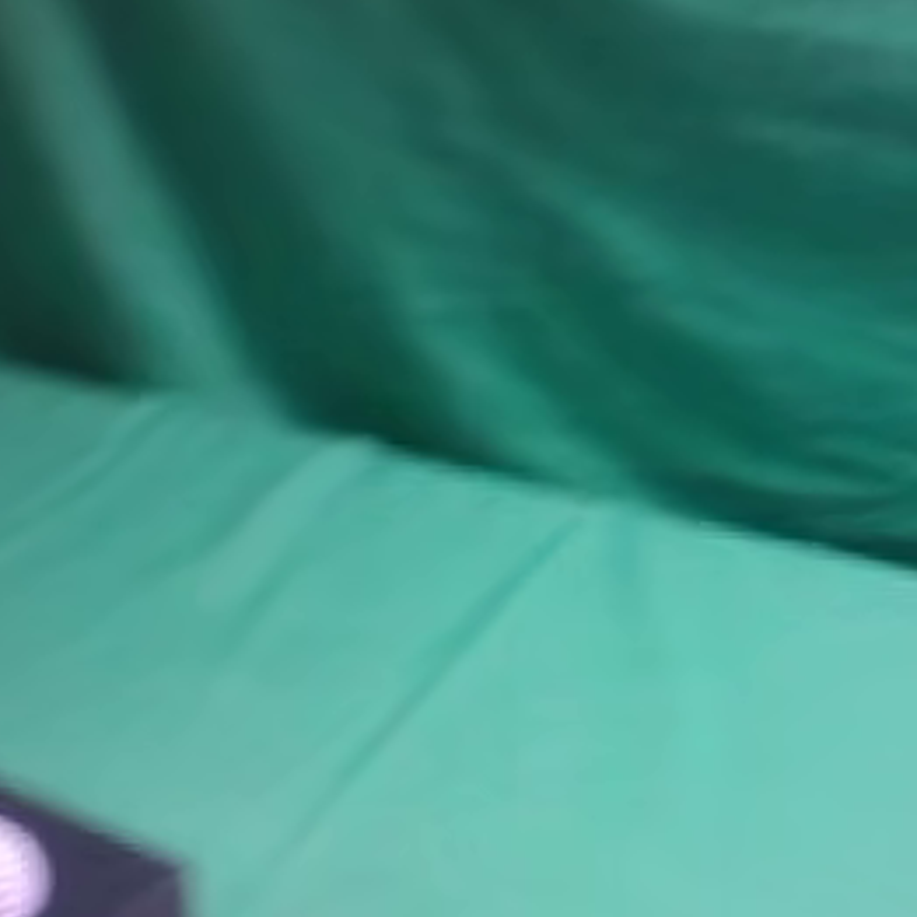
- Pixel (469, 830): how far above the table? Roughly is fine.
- 0 millimetres
